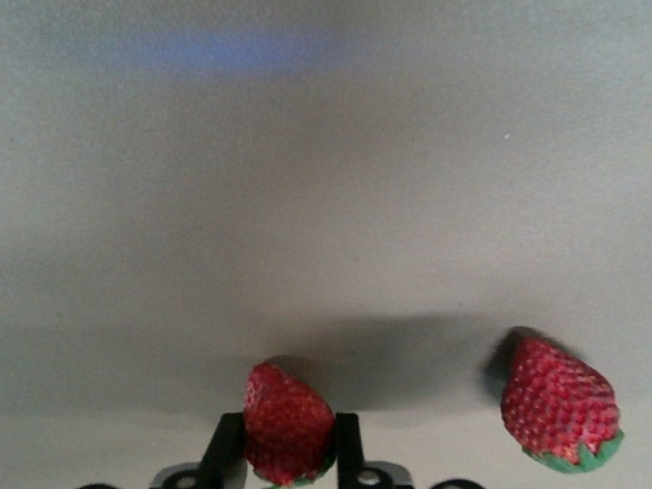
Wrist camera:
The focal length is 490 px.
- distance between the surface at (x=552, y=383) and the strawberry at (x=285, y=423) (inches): 3.0
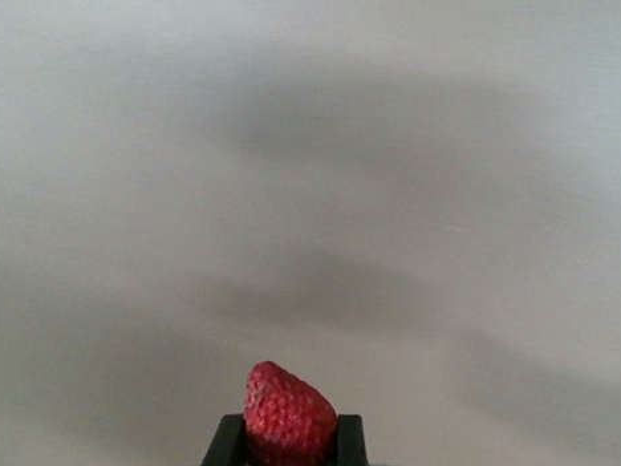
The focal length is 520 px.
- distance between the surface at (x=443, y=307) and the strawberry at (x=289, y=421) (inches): 4.6
